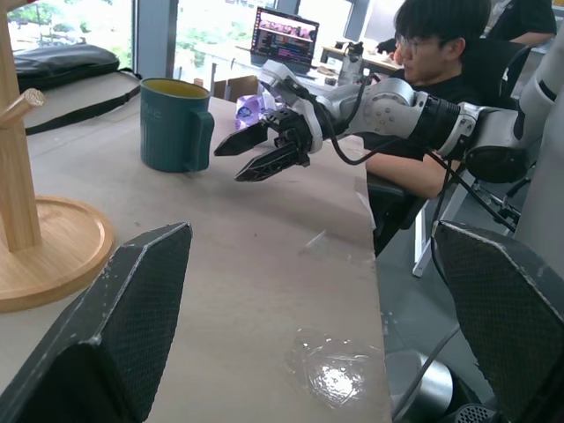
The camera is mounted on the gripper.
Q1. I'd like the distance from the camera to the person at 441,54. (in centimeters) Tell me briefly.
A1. I'd estimate 85.1 centimeters.

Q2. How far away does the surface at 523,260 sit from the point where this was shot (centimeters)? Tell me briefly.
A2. 7.0 centimeters, roughly.

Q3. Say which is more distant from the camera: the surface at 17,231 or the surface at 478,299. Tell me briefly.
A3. The surface at 17,231 is further away.

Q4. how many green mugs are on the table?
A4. just one

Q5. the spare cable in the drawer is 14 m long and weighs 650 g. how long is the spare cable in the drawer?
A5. the spare cable is 14 m long.

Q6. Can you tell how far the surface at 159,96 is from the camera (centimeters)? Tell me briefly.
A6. 37.2 centimeters.

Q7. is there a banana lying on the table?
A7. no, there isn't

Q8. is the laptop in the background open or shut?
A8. it's open

